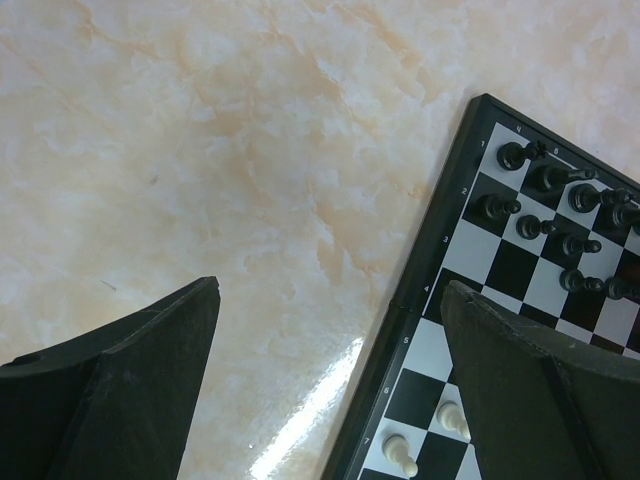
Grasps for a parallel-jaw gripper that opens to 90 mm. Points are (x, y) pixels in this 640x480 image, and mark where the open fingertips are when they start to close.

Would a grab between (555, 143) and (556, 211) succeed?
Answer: Yes

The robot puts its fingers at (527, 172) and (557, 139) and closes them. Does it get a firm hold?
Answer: No

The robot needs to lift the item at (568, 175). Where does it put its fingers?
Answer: [[554, 152], [559, 203]]

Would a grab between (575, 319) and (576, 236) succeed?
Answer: No

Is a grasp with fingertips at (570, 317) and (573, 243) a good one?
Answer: No

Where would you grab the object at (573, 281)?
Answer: [[555, 284], [596, 276]]

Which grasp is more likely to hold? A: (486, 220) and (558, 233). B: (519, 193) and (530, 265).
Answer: B

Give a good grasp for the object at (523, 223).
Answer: [[519, 198], [538, 259]]

